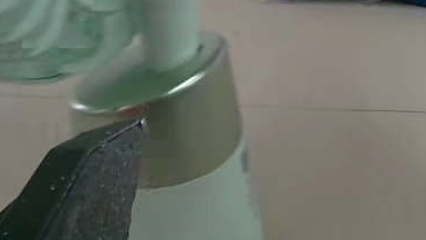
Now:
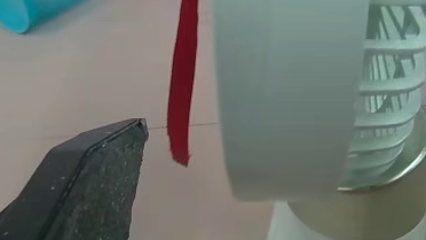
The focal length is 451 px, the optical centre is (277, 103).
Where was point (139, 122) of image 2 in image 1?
on the gripper
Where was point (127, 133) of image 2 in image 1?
on the gripper
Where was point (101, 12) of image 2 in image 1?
out of view
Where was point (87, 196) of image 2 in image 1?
on the gripper
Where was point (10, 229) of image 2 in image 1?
on the gripper
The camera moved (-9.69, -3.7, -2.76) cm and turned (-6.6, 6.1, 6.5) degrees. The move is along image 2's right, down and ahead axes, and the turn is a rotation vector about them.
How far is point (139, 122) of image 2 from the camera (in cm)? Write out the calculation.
In image 1: it moves with the camera, so can't triangulate
Estimated depth ≈ 9.7 cm
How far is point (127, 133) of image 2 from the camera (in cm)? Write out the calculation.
In image 1: it moves with the camera, so can't triangulate
Estimated depth ≈ 9.1 cm
